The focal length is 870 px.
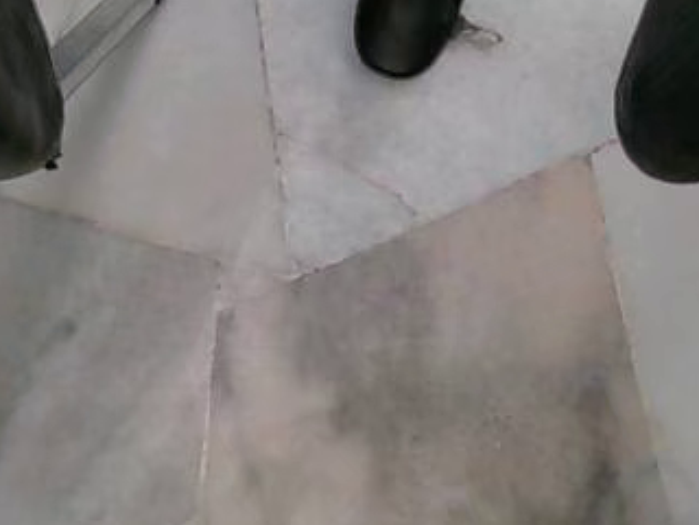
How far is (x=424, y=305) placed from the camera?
2.074ft

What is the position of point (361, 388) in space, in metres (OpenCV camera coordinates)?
(0.008, 0.090, 0.638)

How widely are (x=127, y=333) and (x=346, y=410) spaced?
6.60 inches

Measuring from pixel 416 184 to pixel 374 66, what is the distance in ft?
0.29

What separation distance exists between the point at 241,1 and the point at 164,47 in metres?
0.06

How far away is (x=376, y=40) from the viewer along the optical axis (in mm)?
591

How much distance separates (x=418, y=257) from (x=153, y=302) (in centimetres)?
19.4

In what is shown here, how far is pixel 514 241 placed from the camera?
628mm

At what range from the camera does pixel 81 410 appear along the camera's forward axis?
2.099ft

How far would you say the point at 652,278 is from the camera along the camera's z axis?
629 millimetres

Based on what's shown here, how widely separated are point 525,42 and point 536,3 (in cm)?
2.9

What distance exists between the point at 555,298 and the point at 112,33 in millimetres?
352

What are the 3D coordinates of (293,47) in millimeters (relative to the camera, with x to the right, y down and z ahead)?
(-40, -154, 618)

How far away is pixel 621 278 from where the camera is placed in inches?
24.75

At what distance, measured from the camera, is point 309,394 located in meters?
0.64

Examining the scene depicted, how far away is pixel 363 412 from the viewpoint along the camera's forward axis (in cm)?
63.9

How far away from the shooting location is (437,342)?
63.4 centimetres

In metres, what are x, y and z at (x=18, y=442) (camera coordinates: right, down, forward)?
(-0.243, 0.132, 0.642)
